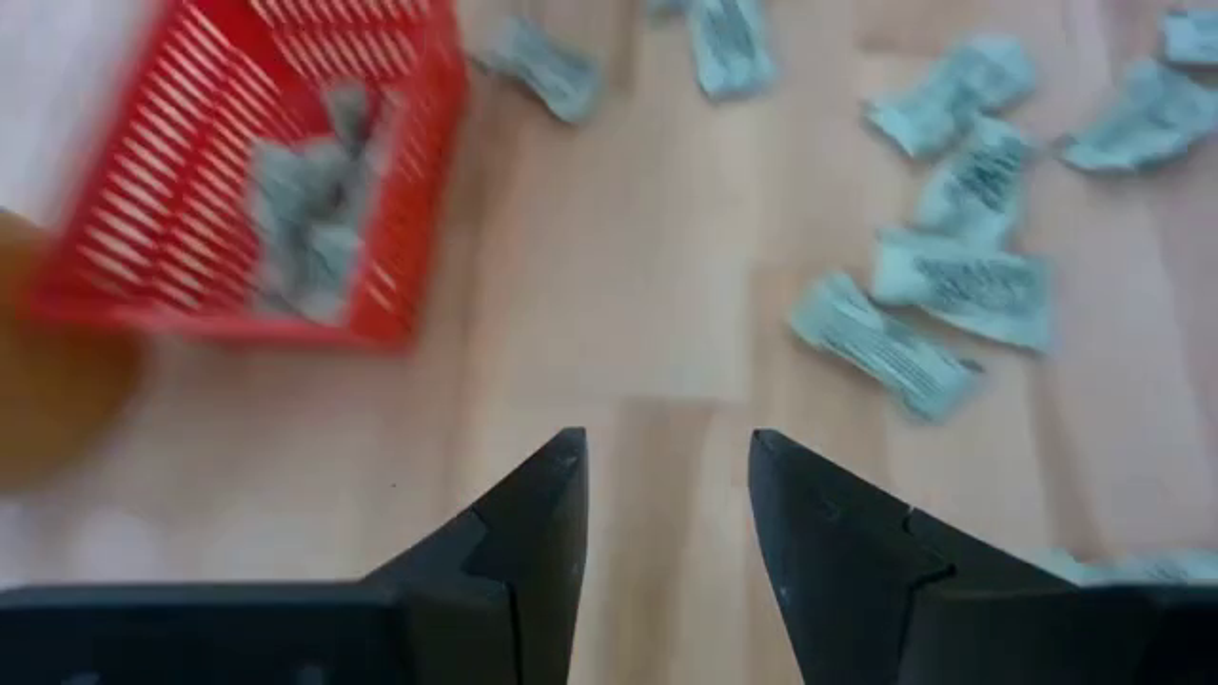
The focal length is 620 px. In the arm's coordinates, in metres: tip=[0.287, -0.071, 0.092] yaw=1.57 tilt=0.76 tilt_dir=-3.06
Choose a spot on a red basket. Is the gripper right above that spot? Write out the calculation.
Red basket: pixel (149, 269)
Going straight down, the gripper lands at: (670, 522)
Error right in the picture ≈ -0.182 m
Error up in the picture ≈ 0.086 m
Picture right, in the arm's axes = (cos(yaw), sin(yaw)) = (cos(1.57), sin(1.57)) = (0.001, 1.000)
Picture up, in the arm's axes = (-sin(yaw), cos(yaw)) = (-1.000, 0.001)
Move = error right × picture right + error up × picture up = -0.182 × (0.001, 1.000) + 0.086 × (-1.000, 0.001) = (-0.086, -0.182) m
Goal = tip + move = (0.287, -0.071) + (-0.086, -0.182) = (0.201, -0.253) m
Length of the move = √((-0.086)² + (-0.182)²) = 0.201 m
Lined up (within 0.02 m)? 0.201 ≥ 0.02, so no
